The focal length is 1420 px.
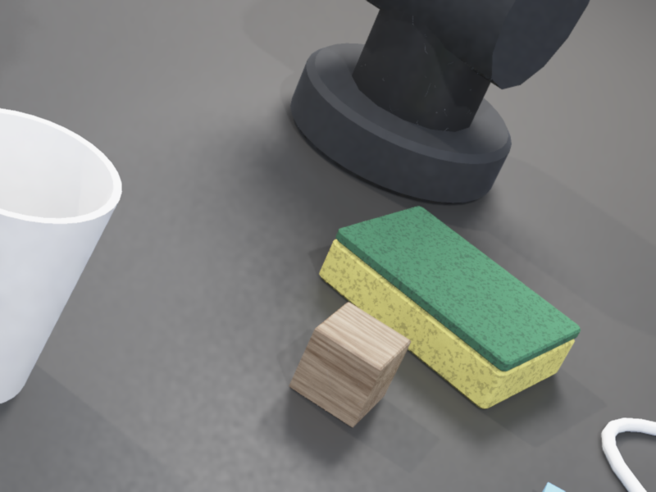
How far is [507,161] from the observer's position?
91.1 cm

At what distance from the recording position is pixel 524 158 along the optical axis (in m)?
0.925

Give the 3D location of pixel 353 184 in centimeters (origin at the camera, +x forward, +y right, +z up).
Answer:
(80.2, 1.5, 3.5)

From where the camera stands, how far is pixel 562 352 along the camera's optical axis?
2.274ft

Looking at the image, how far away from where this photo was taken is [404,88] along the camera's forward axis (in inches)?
31.77

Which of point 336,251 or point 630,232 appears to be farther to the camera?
point 630,232

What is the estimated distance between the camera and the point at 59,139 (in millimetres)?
537

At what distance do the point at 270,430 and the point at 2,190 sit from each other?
0.482 ft

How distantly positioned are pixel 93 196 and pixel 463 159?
321 mm

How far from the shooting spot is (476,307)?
67.5 centimetres

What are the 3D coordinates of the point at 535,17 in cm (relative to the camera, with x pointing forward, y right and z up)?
(77.5, 11.3, 12.5)

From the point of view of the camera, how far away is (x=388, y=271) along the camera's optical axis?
0.675 m

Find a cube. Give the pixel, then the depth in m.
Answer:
(349, 363), 0.599 m

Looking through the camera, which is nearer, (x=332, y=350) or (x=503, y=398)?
(x=332, y=350)

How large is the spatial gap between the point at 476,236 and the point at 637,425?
0.163 meters

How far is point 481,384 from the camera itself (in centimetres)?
65.3

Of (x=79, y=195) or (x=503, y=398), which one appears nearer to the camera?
(x=79, y=195)
